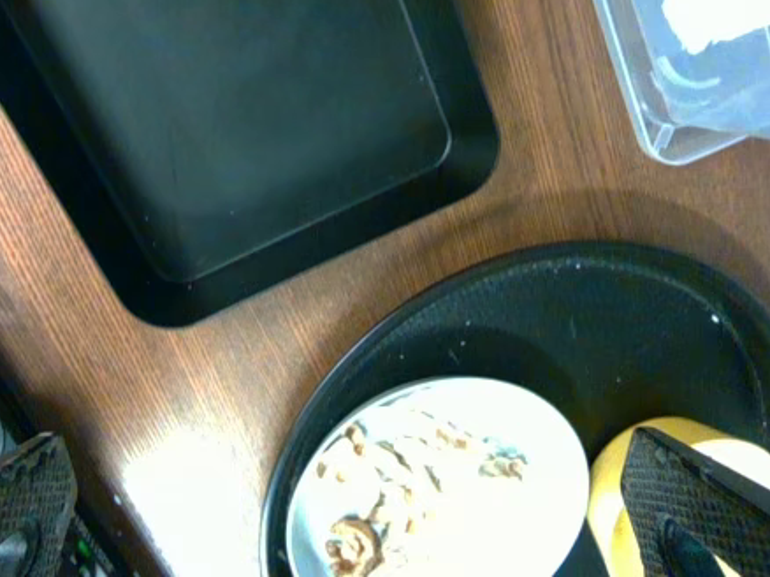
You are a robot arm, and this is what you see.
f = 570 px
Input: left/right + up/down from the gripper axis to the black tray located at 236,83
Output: To line the gripper up with the black tray located at 236,83 in its own frame, it should move 0.056 metres left and 0.028 metres up.
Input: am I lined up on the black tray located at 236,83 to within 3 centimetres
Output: No
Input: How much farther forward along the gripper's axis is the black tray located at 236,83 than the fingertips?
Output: Projected onto the approach axis, the distance from the fingertips to the black tray located at 236,83 comes to 0.214 metres.
